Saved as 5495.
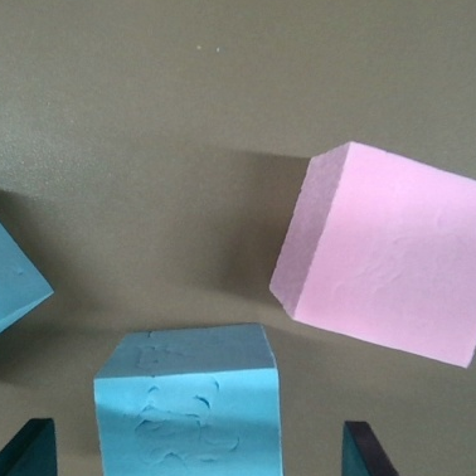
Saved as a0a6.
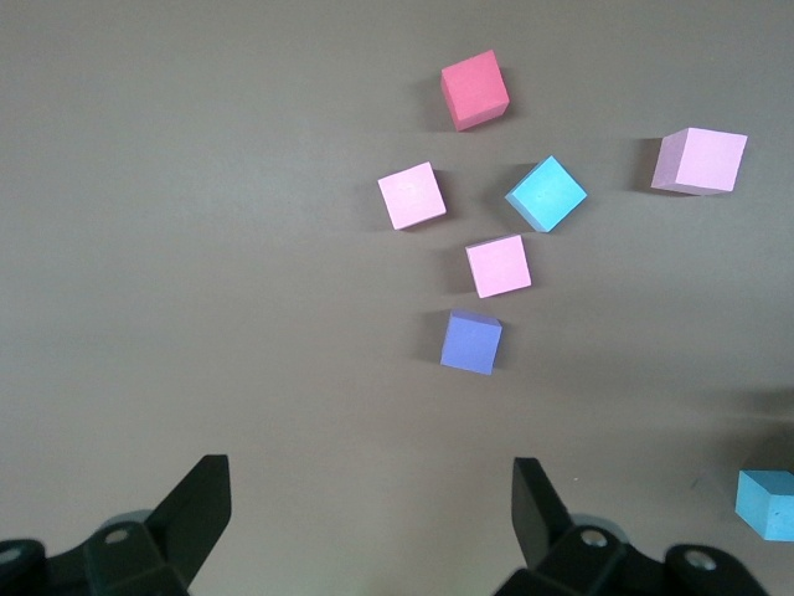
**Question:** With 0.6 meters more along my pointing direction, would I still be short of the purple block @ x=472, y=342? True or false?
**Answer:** False.

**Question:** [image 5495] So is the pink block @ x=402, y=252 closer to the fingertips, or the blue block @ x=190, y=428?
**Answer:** The blue block.

